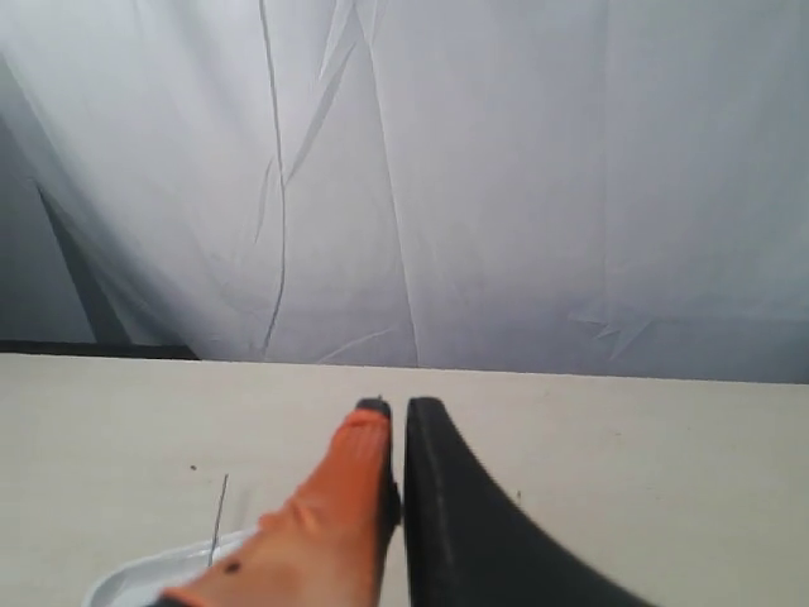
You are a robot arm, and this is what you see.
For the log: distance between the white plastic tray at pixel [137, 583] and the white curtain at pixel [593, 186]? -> 0.57m
